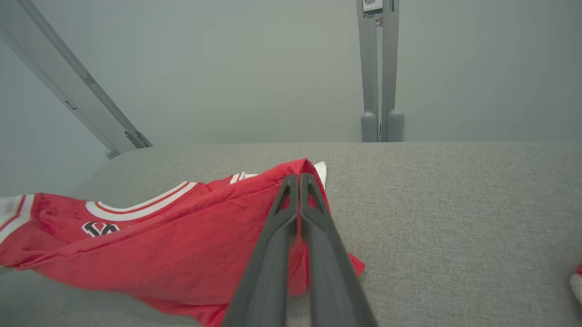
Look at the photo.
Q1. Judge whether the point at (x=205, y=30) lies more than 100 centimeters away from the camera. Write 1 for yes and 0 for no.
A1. 0

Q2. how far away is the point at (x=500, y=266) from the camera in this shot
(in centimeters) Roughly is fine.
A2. About 17 centimeters.

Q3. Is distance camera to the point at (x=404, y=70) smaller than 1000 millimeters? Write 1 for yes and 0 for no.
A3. 1

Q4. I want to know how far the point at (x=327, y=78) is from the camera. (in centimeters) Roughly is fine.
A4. About 58 centimeters.

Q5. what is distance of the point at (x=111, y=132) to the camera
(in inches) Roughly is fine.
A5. About 36 inches.

